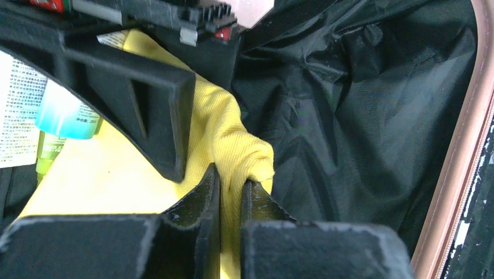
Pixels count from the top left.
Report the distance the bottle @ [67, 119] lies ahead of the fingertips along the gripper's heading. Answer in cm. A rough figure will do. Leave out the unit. 7
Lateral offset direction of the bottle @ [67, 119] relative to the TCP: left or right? left
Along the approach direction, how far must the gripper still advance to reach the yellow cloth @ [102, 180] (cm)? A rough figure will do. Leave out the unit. 4
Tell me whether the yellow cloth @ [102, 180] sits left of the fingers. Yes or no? Yes.
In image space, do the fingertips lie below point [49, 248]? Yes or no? No.
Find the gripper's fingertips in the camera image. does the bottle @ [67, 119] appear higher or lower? Higher.
